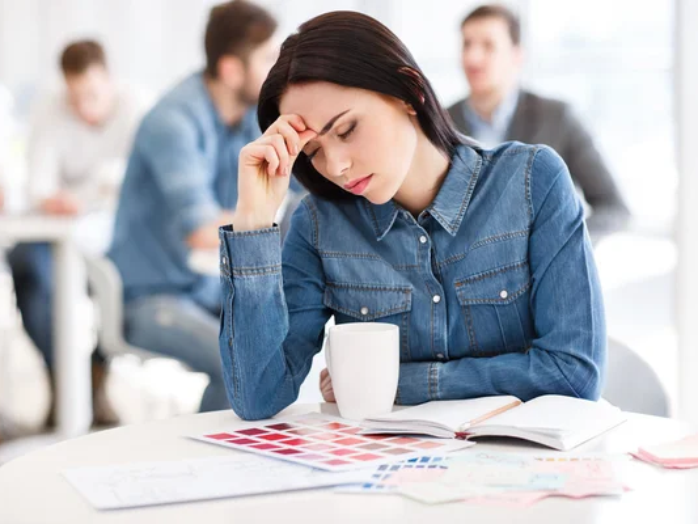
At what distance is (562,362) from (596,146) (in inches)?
75.6

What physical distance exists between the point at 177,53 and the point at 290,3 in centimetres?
158

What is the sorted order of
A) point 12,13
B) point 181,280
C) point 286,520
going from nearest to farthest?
point 286,520 < point 181,280 < point 12,13

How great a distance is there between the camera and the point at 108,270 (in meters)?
2.94

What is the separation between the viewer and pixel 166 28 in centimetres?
671

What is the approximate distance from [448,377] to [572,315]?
179 mm

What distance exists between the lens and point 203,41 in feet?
9.58

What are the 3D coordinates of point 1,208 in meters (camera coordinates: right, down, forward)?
(-1.33, -0.20, 3.83)

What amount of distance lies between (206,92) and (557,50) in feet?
4.31

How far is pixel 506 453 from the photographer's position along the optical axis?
1.01 meters

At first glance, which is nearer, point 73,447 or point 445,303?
point 73,447

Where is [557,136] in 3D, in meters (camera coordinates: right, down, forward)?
(0.63, -0.38, 3.01)

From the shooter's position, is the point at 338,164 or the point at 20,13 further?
the point at 20,13

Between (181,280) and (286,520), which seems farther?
(181,280)

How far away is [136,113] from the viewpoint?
429 centimetres

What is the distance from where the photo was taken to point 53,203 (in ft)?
12.1

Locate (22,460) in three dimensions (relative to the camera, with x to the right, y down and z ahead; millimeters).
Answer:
(-336, 204, 1026)

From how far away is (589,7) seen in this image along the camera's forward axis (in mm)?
3329

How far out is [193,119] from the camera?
113 inches

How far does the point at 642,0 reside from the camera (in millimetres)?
3077

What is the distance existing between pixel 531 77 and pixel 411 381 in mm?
2536

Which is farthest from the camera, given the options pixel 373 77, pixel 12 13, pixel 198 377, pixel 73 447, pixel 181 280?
pixel 12 13

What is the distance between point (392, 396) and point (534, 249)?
30 cm
